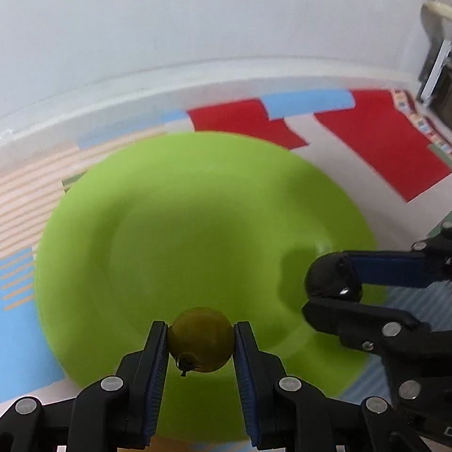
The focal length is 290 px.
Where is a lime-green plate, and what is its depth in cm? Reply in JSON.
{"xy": [215, 220], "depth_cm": 19.4}
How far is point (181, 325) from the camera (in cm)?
10.7
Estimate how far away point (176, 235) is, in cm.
18.6
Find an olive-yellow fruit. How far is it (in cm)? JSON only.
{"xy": [199, 339], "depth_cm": 10.4}
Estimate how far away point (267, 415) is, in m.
0.068
